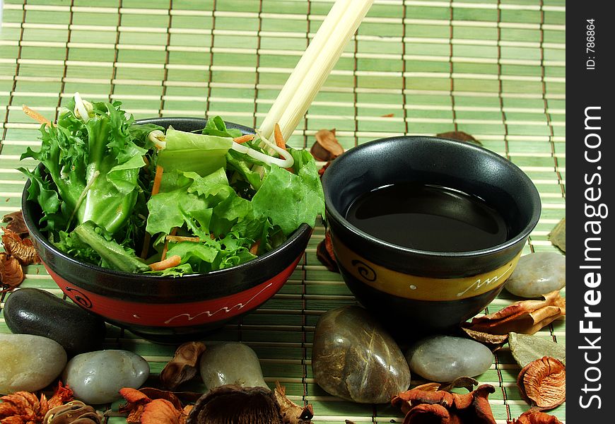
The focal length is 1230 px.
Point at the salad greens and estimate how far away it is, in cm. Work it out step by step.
Pixel: (187, 196)
Edges: (20, 168), (323, 208)
Span in pixels = √((323 − 20)² + (208 − 168)²) = 306 px
Actual span ≈ 11.5 cm
Depth = focal length × actual span / span in pixels = 1230 × 11.5 / 306 = 46.2 cm
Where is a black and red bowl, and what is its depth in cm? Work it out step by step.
Pixel: (168, 294)
Edges: (51, 277), (285, 281)
Span in pixels = √((285 − 51)² + (281 − 277)²) = 234 px
Actual span ≈ 8.5 cm
Depth = focal length × actual span / span in pixels = 1230 × 8.5 / 234 = 44.7 cm
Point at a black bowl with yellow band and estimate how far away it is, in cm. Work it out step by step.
Pixel: (426, 270)
Edges: (326, 223), (528, 234)
Span in pixels = √((528 − 326)² + (234 − 223)²) = 202 px
Actual span ≈ 7.9 cm
Depth = focal length × actual span / span in pixels = 1230 × 7.9 / 202 = 48.1 cm
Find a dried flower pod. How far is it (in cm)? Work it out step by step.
Pixel: (521, 316)
Edges: (464, 328), (565, 305)
Span in pixels = √((565 − 464)² + (328 − 305)²) = 104 px
Actual span ≈ 4.3 cm
Depth = focal length × actual span / span in pixels = 1230 × 4.3 / 104 = 50.9 cm
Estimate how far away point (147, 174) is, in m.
0.473
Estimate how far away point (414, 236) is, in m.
0.486
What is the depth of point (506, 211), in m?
0.504
